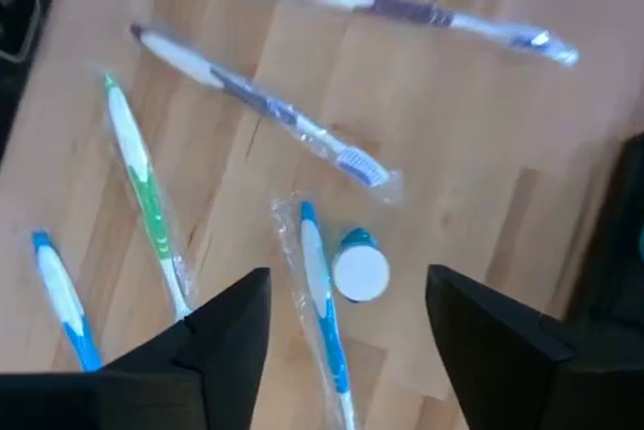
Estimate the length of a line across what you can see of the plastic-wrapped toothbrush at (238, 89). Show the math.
Real size ≈ 19.8 cm
Edge pixels: (135, 24), (401, 193)
Size in the image = sqrt((401 - 135)^2 + (193 - 24)^2) = 315 px
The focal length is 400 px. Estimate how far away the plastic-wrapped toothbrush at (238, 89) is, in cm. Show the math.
Depth = focal length * real size / size in the image = 400 * 19.8 / 315 = 25.1 cm
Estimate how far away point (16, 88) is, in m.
0.256
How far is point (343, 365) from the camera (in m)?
0.249
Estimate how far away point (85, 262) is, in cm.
25.6
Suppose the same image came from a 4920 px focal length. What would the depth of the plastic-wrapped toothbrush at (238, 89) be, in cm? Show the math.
Depth = focal length * real size / size in the image = 4920 * 19.8 / 315 = 309.3 cm
